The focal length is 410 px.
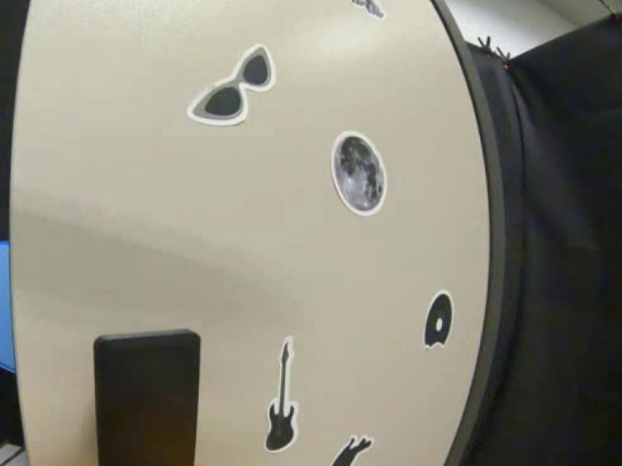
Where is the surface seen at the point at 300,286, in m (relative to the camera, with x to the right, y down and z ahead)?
(-0.003, 0.021, 0.145)

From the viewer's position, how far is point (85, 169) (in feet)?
0.351

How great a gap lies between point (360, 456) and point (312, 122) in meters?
0.157

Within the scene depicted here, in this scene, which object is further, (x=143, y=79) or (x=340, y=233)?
(x=340, y=233)

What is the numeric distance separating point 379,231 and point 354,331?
0.148ft

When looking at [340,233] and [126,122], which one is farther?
[340,233]

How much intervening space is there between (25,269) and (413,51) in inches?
7.95

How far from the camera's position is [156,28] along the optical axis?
125 mm

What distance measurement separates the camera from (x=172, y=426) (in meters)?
0.096

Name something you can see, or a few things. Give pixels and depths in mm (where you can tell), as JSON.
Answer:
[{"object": "small dark disc", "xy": [438, 319]}, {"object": "cabinet", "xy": [503, 241]}, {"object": "round grey moon", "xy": [360, 172], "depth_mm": 163}, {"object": "black guitar", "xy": [280, 408], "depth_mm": 138}]

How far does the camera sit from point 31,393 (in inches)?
3.49

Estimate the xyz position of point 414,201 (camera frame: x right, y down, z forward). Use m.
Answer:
(0.046, -0.016, 0.176)

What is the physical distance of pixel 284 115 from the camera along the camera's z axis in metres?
0.148

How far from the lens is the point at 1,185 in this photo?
58.2 cm

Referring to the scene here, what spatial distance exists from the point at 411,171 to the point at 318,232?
0.058 metres

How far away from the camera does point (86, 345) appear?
10.1cm

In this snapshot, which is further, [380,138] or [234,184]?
[380,138]

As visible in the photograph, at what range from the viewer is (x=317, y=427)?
0.480 ft
